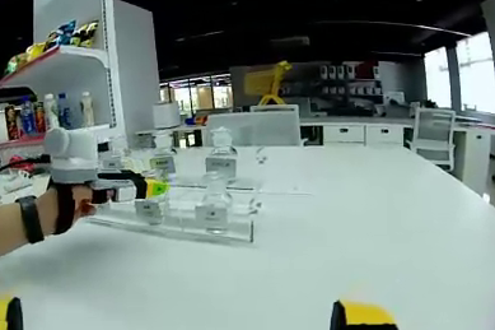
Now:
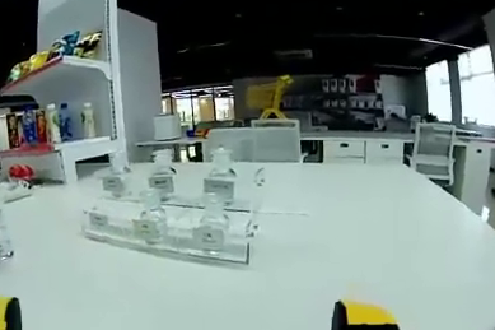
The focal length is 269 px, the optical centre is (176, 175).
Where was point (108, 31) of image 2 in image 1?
[105, 20]
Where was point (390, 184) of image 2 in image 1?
[390, 164]
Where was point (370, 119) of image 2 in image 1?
[369, 105]
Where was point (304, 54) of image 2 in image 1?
[302, 41]
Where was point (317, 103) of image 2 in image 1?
[316, 90]
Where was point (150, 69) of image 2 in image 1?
[148, 59]
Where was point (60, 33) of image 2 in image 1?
[56, 23]
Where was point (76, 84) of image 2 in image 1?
[74, 74]
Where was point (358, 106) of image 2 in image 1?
[357, 92]
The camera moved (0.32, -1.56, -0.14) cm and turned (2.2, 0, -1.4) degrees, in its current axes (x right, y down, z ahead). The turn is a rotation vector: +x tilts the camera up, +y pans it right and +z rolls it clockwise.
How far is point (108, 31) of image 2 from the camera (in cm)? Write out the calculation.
Same point in image 1: (105, 20)
Lens distortion: too large to triangulate
Depth by eye ≈ 120.8 cm
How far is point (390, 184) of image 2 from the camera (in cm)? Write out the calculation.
Same point in image 1: (390, 164)
Lens distortion: too large to triangulate
Depth by eye ≈ 63.6 cm
